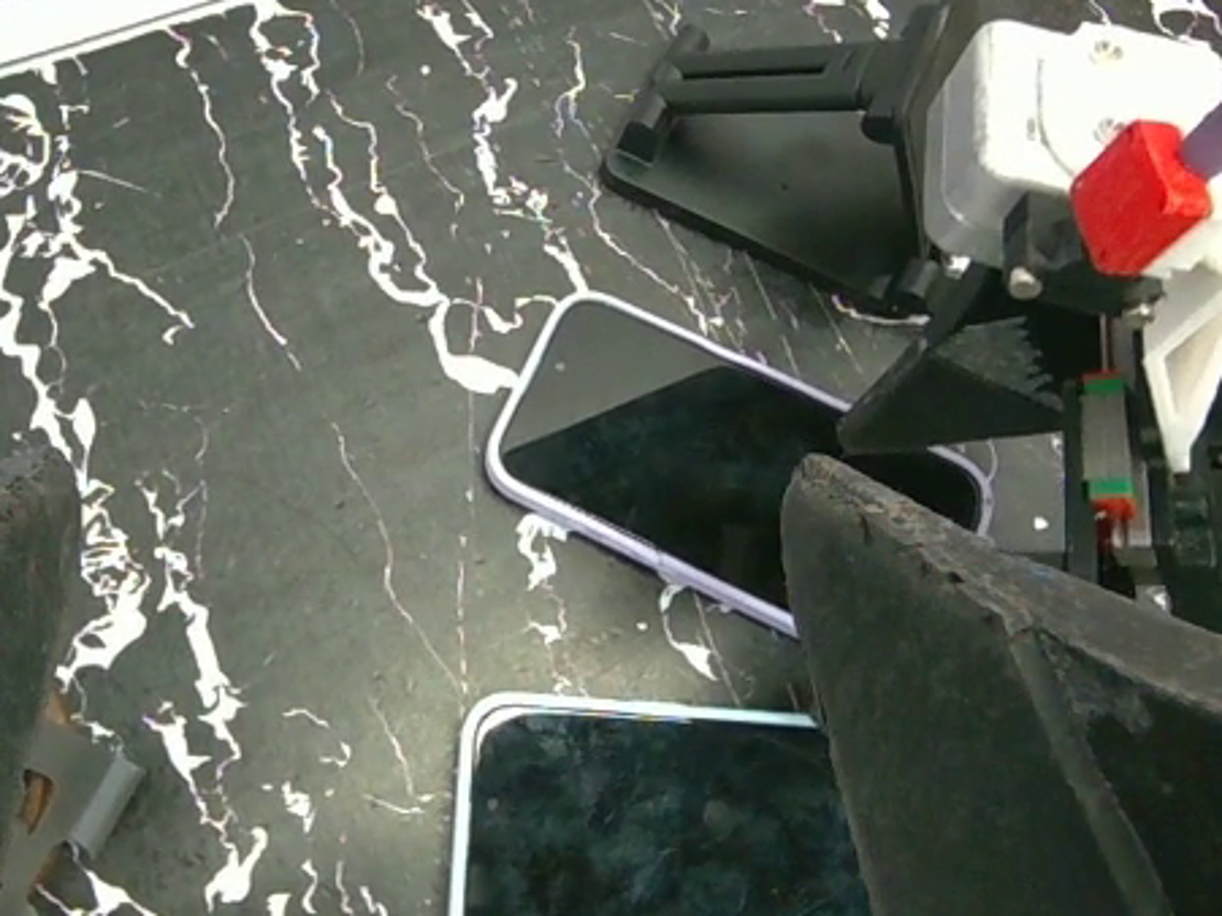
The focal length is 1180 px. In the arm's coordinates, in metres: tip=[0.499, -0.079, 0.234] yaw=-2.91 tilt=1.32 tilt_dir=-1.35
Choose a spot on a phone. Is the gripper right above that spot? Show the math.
Phone: at (657, 432)
Spot straight below the gripper: (393, 711)
Offset right in the image ≈ 0.082 m
Offset up in the image ≈ 0.085 m
Image right, in the arm's axes = (cos(yaw), sin(yaw)) = (cos(-2.91), sin(-2.91)) = (-0.973, -0.230)
Image up, in the arm's axes = (-sin(yaw), cos(yaw)) = (0.230, -0.973)
Move = offset right * image right + offset up * image up = 0.082 * (-0.973, -0.230) + 0.085 * (0.230, -0.973) = (-0.060, -0.102) m
New position = tip + move = (0.499, -0.079) + (-0.060, -0.102) = (0.439, -0.181) m
Distance to move = sqrt((-0.060)^2 + (-0.102)^2) = 0.118 m
Lined up (within 0.02 m)? 0.118 >= 0.02, so no
